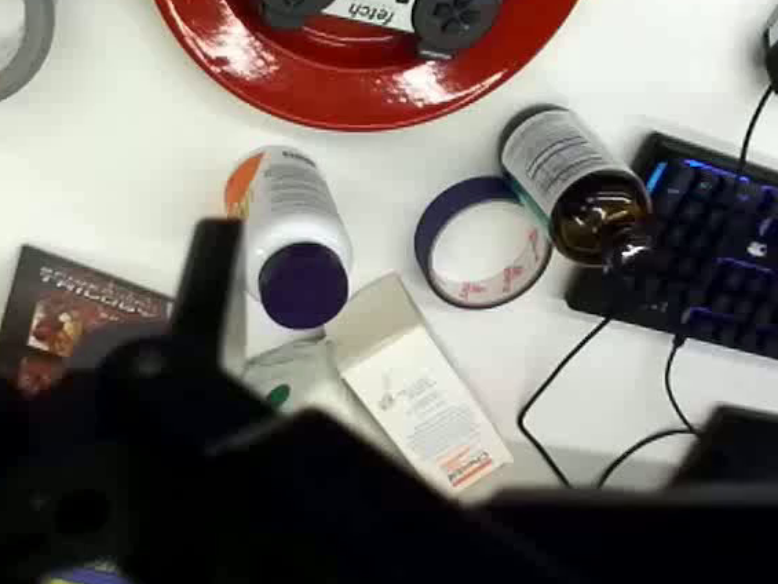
If this photo were cut into a left photo and a right photo, which one, left or right, would the brown bottle located at [565, 167] mostly fit into?
(a) left (b) right

b

Sweeping across the image from its right edge, which of the white purple-capped bottle located at [292, 216] or the brown bottle located at [565, 167] would the gripper draw level with first?
(a) the brown bottle (b) the white purple-capped bottle

a

